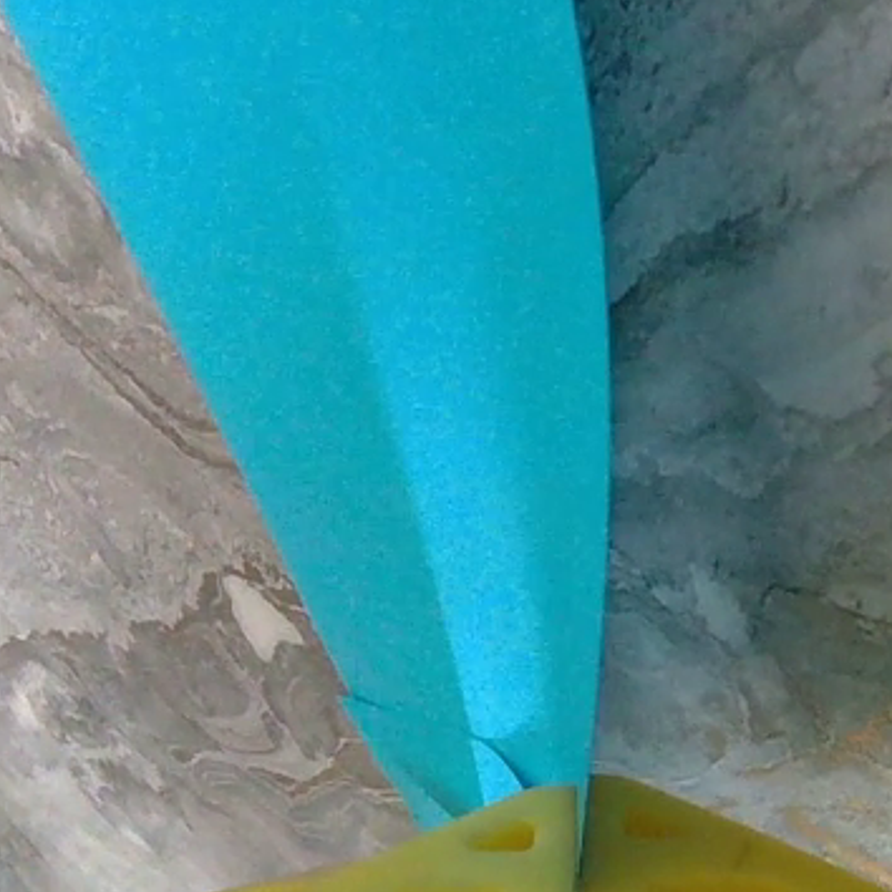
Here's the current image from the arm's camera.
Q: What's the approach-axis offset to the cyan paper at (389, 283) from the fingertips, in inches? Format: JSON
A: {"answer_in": 1.4}
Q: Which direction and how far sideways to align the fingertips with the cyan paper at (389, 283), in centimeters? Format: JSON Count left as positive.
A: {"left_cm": 2.0}
